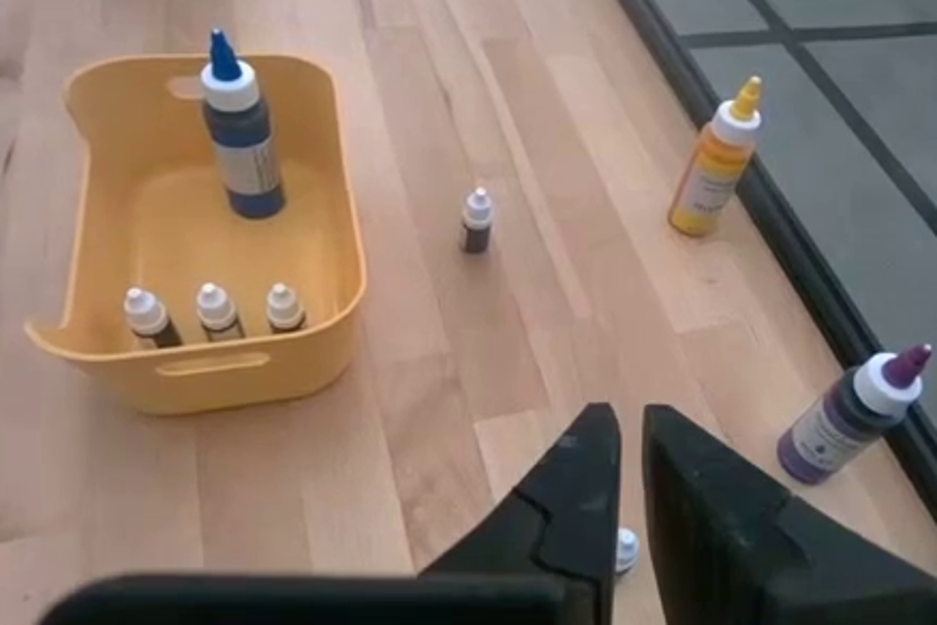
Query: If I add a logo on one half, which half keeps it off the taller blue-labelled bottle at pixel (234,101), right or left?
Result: right
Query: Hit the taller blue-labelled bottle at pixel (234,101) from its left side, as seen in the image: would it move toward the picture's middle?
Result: yes
